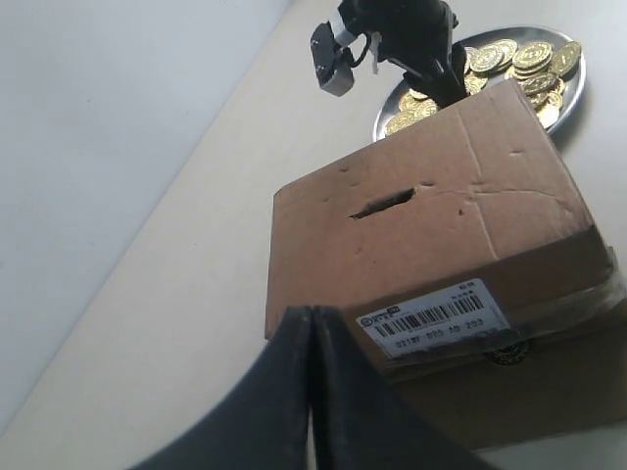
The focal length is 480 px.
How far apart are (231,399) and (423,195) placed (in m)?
0.241

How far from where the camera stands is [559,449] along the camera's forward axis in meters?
0.276

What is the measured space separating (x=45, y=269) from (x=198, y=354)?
0.286 meters

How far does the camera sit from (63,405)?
1.875 feet

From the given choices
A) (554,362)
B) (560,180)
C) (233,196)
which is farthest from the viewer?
(233,196)

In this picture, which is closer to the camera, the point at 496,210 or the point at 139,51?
the point at 496,210

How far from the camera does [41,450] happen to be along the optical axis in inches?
21.39

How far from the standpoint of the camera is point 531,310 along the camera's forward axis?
26.7 centimetres

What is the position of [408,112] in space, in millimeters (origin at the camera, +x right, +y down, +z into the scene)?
(106, -111, 529)

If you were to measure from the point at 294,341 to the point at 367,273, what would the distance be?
0.195 metres

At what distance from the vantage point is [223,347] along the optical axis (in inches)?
18.82

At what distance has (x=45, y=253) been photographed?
2.098 ft

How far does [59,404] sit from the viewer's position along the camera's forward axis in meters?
0.578

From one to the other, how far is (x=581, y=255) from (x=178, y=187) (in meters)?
0.610

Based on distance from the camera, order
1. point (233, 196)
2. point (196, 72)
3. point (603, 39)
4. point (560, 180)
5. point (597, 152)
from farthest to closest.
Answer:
point (196, 72) > point (233, 196) > point (603, 39) > point (597, 152) > point (560, 180)

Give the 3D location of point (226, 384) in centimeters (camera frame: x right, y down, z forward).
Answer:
(-7.8, 15.8, 44.7)

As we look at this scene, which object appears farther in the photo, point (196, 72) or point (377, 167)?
point (196, 72)

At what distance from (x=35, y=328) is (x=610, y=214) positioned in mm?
657

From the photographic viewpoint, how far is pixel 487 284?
0.256m

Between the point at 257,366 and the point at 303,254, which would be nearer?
the point at 257,366

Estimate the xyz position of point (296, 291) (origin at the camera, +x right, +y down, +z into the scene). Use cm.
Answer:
(-1.0, 5.0, 31.0)

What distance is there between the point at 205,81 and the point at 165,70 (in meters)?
0.076

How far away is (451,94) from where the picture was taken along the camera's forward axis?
409mm
